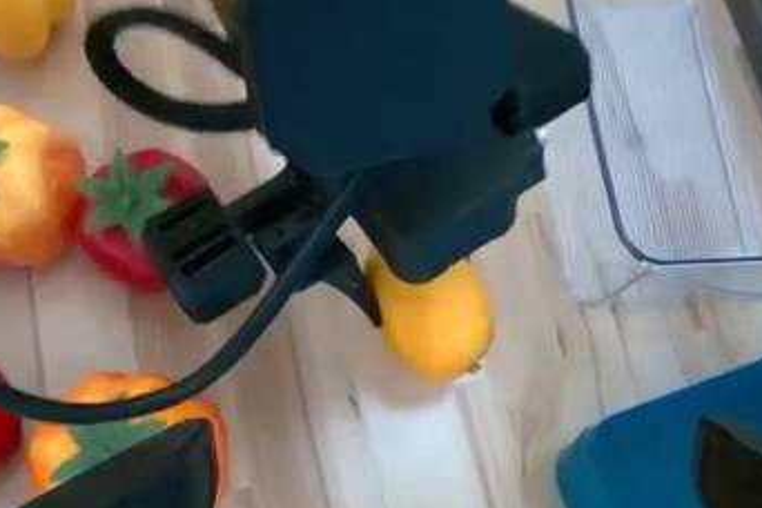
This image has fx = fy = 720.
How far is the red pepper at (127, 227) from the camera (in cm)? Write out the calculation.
Actual size ≈ 6.0 cm
Edge pixels: (106, 273), (164, 153)
Apparent size = √((164 - 106)² + (273 - 153)²) = 133 px
Distance = focal length × actual size / apparent size = 720 × 6.0 / 133 = 32.5 cm
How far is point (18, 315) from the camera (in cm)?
35.5
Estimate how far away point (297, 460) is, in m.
0.355
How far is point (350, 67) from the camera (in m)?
0.152
